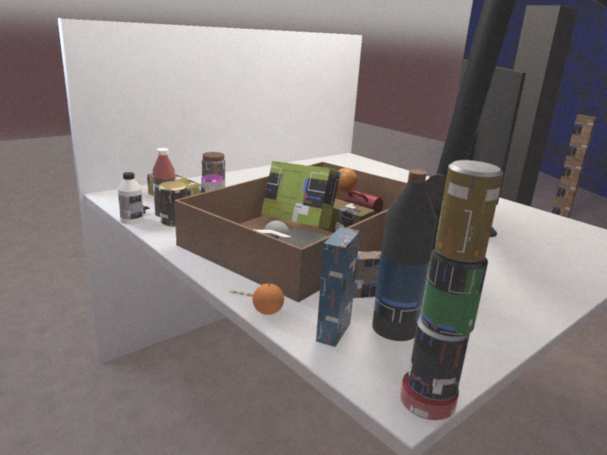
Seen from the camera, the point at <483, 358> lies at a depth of 34.9 inches.
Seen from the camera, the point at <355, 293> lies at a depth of 41.6 inches.
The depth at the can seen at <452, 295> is 25.9 inches.
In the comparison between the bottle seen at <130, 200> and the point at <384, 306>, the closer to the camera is the point at <384, 306>.
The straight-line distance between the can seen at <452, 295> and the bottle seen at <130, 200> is 38.0 inches.
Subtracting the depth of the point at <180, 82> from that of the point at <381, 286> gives -29.8 inches.
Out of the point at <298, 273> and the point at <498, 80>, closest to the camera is the point at <298, 273>.
